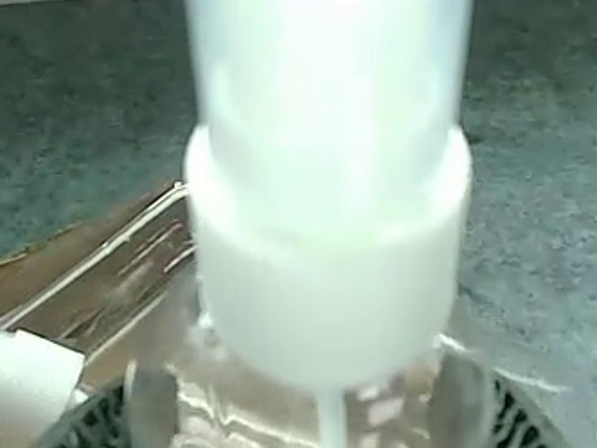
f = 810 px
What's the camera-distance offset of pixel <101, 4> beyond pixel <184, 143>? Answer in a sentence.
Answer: The distance from the camera to pixel <101, 4> exceeds that to pixel <184, 143> by 6.2 centimeters.
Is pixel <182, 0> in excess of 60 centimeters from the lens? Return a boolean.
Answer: False
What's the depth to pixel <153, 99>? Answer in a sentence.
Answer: Measured from the camera, pixel <153, 99> is 34.2 centimeters away.
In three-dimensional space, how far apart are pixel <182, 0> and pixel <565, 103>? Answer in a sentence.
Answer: Between pixel <182, 0> and pixel <565, 103>, the distance is 18.8 centimeters.
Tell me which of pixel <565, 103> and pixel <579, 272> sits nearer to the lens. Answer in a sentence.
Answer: Checking pixel <565, 103> against pixel <579, 272>, the one with less depth is pixel <579, 272>.
